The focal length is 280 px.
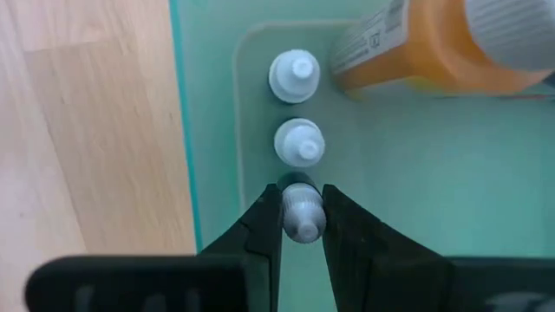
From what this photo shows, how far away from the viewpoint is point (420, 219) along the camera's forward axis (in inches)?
5.67

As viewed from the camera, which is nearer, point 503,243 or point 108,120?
point 108,120

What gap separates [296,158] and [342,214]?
0.096ft

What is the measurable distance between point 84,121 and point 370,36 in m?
0.124

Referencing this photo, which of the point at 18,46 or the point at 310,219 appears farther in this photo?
the point at 18,46

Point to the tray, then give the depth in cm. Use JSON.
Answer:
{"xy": [408, 173], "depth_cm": 13.9}

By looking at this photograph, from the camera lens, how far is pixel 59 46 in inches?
4.81

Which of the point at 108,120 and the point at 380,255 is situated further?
the point at 108,120

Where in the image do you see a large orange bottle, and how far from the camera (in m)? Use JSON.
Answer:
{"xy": [434, 43], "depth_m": 0.058}

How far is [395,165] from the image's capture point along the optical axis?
0.453 feet

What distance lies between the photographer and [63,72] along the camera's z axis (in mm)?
124

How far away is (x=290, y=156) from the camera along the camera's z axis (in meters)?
0.105

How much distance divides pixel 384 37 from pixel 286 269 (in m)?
0.115

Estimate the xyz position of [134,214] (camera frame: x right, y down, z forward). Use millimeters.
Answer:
(-68, 28, 135)

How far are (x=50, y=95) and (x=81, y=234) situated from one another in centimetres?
6.5

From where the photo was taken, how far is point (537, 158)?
14.3cm

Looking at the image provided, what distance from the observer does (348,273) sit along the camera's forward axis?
78 mm

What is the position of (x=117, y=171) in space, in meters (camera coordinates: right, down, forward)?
(-0.075, 0.007, 0.132)

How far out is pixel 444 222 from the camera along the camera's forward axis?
14.5 centimetres
